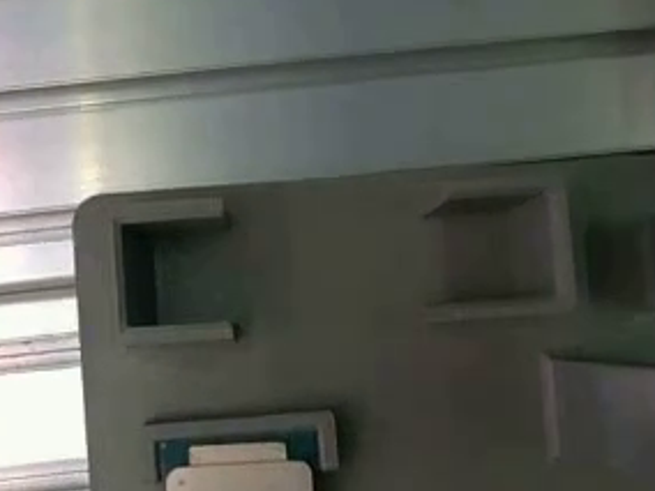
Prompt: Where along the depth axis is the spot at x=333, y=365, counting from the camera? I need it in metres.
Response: 0.282 m

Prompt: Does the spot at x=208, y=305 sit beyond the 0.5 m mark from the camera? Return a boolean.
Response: false

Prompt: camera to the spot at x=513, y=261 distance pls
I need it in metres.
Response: 0.284 m

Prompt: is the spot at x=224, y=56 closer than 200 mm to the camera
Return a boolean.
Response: false

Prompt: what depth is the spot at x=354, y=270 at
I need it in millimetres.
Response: 285 mm

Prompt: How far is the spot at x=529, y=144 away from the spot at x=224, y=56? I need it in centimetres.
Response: 10.1 cm

